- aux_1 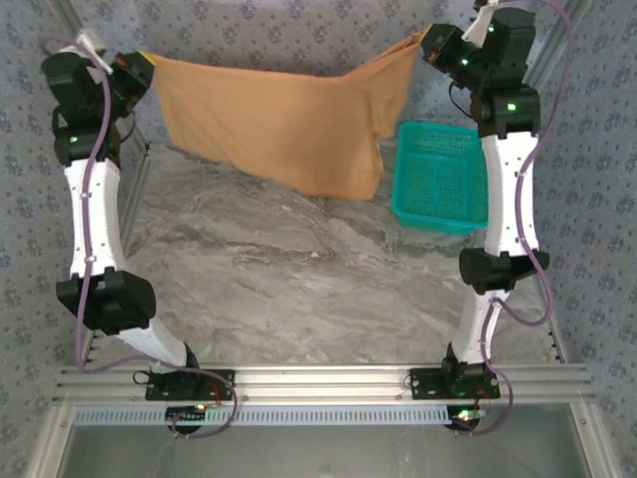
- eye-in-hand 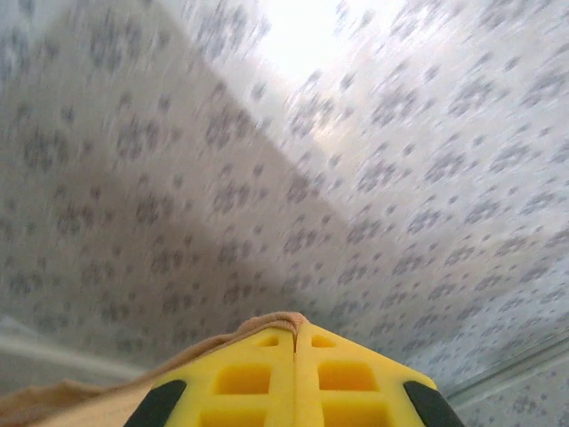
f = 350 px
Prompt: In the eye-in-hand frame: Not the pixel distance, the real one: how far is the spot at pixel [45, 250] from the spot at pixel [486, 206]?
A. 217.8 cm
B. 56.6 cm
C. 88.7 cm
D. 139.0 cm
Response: B

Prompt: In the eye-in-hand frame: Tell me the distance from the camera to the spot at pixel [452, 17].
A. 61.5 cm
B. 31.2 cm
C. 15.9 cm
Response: B

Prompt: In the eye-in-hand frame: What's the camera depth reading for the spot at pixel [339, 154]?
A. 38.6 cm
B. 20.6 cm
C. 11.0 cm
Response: A

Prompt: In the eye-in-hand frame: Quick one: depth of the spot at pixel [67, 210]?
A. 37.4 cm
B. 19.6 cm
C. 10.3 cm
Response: A

